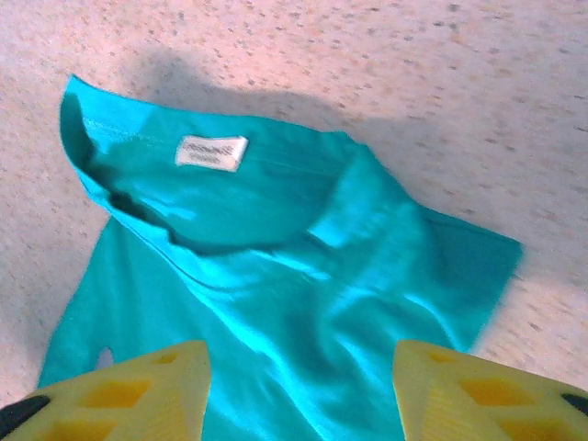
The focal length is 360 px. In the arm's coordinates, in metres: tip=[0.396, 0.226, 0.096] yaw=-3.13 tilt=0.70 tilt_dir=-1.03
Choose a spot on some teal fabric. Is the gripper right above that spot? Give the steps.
Teal fabric: at (299, 261)
Going straight down, the gripper lands at: (366, 320)
Error right in the image ≈ -0.031 m
Error up in the image ≈ 0.027 m
Image right, in the arm's axes = (cos(yaw), sin(yaw)) = (cos(-3.13), sin(-3.13)) = (-1.000, -0.012)
Image up, in the arm's axes = (-sin(yaw), cos(yaw)) = (0.012, -1.000)
Move = error right · image right + error up · image up = -0.031 · (-1.000, -0.012) + 0.027 · (0.012, -1.000) = (0.031, -0.027) m
Goal = tip + move = (0.396, 0.226) + (0.031, -0.027) = (0.427, 0.199) m
Length of the move = √(0.031² + (-0.027)²) = 0.041 m
Lined up (within 0.02 m)? 0.041 ≥ 0.02, so no
